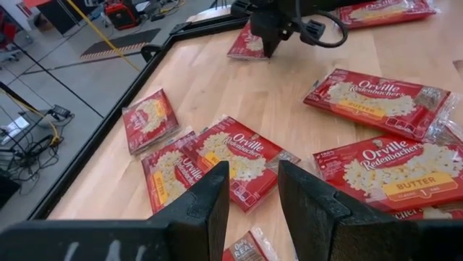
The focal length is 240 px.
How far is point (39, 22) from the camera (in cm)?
510.0
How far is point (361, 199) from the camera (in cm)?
23.7
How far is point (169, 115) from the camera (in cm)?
46.1
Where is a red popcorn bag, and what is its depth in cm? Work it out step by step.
Pixel: (148, 117)
Edges: (126, 133), (171, 110)
Size in pixels = √((171 − 126)² + (133 − 110)²) = 51 px
Real size ≈ 10.1 cm
Depth = focal length × real size / size in pixels = 240 × 10.1 / 51 = 47.5 cm
